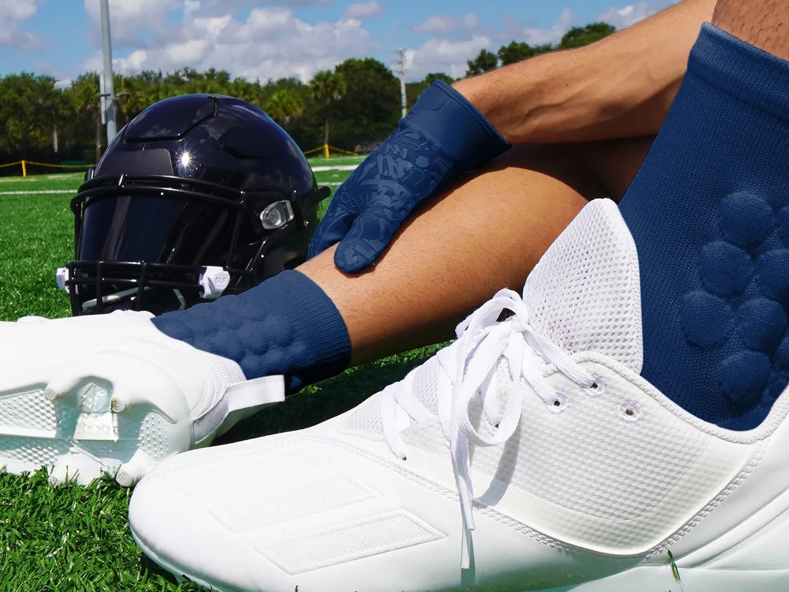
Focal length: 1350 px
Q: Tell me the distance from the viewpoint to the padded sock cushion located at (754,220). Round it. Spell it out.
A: fifty-four centimetres
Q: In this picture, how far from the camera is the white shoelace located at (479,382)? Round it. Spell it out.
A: fifty-eight centimetres
